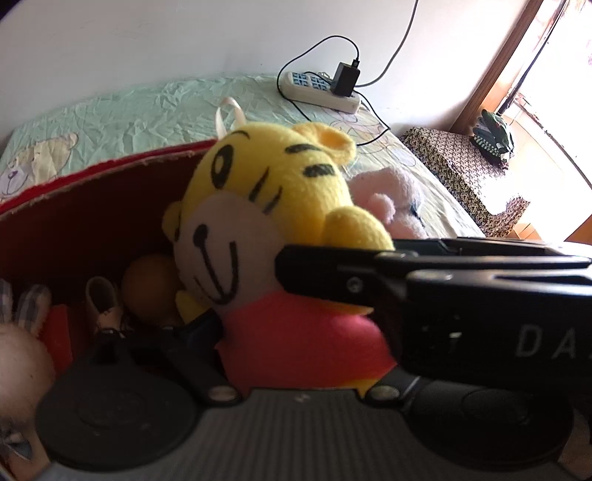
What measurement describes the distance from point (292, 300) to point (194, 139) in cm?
33.7

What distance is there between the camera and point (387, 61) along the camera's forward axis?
68.0 centimetres

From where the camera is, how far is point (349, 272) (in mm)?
84

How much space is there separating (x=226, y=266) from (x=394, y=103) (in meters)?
0.985

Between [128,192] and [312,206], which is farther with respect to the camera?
[128,192]

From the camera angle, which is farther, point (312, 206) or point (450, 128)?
point (450, 128)

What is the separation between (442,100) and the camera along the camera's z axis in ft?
3.238

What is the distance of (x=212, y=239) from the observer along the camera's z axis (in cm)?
11.6

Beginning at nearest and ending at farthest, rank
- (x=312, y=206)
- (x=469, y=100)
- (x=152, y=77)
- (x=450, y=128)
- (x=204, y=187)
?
(x=312, y=206) < (x=204, y=187) < (x=152, y=77) < (x=469, y=100) < (x=450, y=128)

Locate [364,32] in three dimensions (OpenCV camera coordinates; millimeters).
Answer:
(156, -562, 550)

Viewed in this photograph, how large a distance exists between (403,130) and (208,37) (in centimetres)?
89.4

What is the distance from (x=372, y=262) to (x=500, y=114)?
1.795m

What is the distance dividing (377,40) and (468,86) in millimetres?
710

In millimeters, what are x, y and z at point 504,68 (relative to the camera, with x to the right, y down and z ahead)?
(973, -866, 861)

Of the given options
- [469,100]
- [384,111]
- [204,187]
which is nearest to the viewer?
[204,187]

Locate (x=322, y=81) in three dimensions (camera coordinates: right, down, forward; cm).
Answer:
(3.7, -35.9, 52.6)

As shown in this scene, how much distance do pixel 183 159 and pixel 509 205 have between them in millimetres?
1316

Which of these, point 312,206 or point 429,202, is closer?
point 312,206

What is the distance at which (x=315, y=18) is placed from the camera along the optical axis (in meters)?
0.466

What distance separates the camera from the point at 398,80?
77.0cm

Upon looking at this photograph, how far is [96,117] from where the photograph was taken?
324 millimetres

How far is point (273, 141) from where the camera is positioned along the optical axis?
4.26 inches

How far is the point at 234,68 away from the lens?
0.492 m
